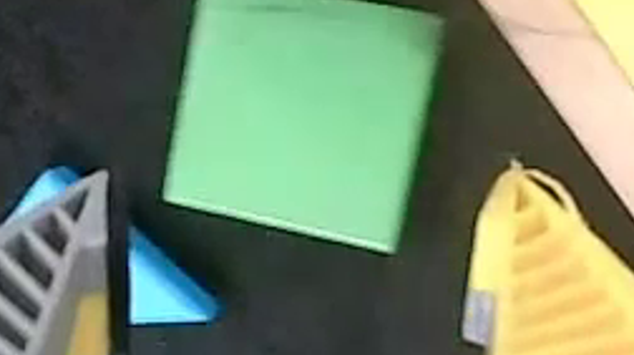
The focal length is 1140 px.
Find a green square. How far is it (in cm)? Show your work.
Location: (303, 107)
Edges: (179, 87), (421, 136)
Apparent span = sqrt((421 - 179)**2 + (136 - 87)**2) = 247 px
Actual span ~ 3.6 cm
Depth = focal length * actual span / apparent span = 1140 * 3.6 / 247 = 16.6 cm
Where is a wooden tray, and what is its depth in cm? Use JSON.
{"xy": [549, 16], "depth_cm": 16.0}
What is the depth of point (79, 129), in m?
0.182
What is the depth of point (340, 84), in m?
0.165
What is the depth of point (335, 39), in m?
0.164
